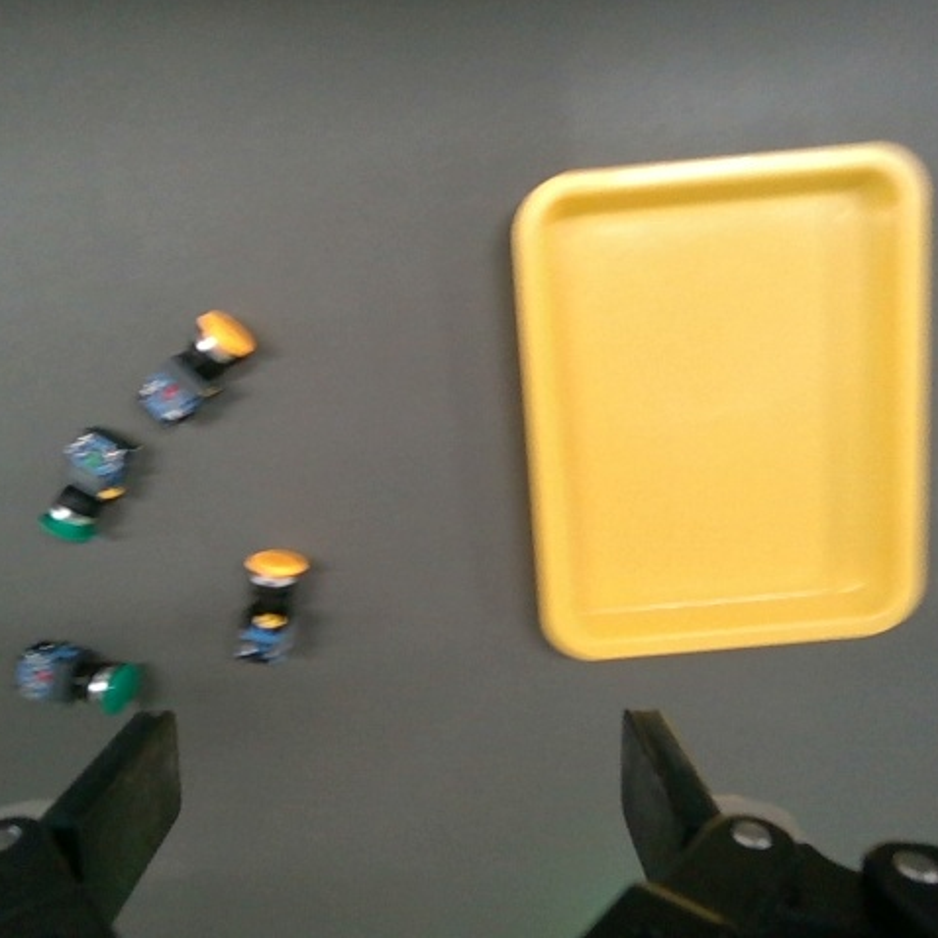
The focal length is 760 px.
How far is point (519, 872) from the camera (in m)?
0.609
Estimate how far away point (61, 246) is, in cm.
53.2
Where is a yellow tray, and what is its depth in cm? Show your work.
Position in the image: (725, 311)
Edge pixels: (716, 159), (752, 644)
Apparent span = √((752 − 716)² + (644 − 159)²) = 486 px
Real span ≈ 33.2 cm
Depth = focal length × real span / apparent span = 760 × 33.2 / 486 = 51.9 cm
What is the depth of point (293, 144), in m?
0.515
